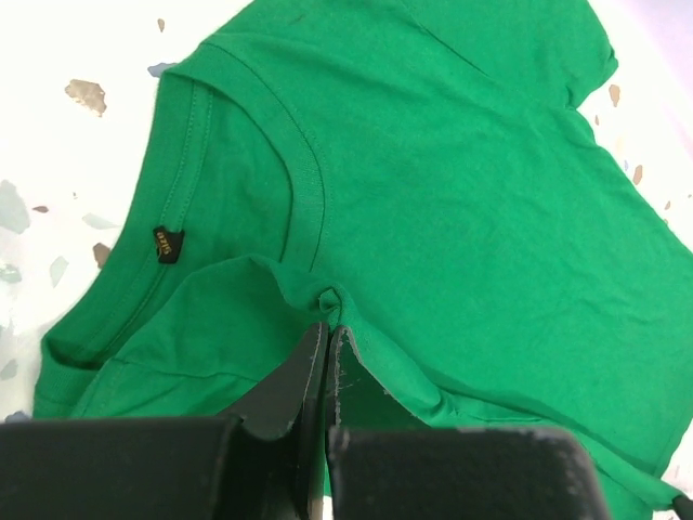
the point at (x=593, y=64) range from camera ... 31.3 cm.
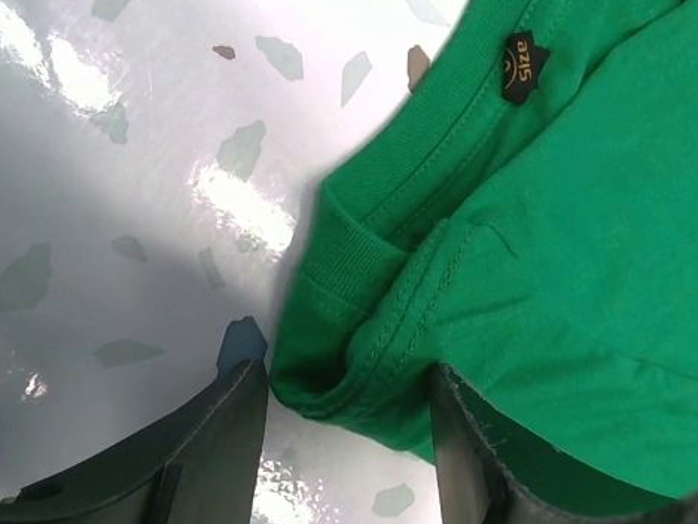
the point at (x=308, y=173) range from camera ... 15.3 cm.
